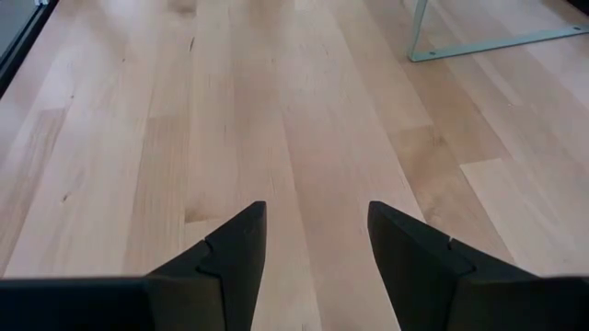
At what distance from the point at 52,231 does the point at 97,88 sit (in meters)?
0.181

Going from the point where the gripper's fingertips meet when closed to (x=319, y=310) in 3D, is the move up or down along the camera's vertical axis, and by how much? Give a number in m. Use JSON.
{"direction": "down", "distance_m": 0.079}

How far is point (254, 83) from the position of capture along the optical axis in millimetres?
335

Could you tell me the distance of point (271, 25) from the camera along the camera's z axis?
398 millimetres

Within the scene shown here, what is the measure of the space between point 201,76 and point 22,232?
8.78 inches

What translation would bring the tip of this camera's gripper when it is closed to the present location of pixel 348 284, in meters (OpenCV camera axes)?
(0.028, 0.065, 0.098)

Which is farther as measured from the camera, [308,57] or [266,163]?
[308,57]

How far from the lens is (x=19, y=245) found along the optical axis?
9.61 inches

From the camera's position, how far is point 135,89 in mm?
345

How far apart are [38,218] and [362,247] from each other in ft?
0.902

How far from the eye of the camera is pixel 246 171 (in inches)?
10.55

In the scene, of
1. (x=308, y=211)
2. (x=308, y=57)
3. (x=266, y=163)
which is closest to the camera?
(x=308, y=211)

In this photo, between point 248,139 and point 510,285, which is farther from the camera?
point 248,139

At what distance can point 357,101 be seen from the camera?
307 millimetres

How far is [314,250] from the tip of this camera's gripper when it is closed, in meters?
0.122

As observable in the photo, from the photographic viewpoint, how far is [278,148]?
279mm

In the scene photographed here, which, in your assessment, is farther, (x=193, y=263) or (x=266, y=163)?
(x=266, y=163)

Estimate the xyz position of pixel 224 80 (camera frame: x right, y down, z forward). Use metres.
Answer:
(-0.079, -0.096, 0.342)

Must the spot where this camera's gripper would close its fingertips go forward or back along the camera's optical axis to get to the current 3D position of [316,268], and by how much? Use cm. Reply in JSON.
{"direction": "forward", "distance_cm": 10.6}

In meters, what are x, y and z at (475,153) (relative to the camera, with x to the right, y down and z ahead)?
(0.159, -0.010, 0.260)

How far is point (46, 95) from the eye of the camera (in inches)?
13.88

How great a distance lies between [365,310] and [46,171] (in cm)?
31.3

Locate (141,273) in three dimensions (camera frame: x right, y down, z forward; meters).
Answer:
(-0.114, 0.082, 0.222)

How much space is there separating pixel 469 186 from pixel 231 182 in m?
0.199

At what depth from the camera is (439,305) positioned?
0.066 m

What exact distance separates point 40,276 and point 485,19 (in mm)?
527

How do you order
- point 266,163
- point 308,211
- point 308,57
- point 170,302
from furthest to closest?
point 308,57
point 266,163
point 308,211
point 170,302
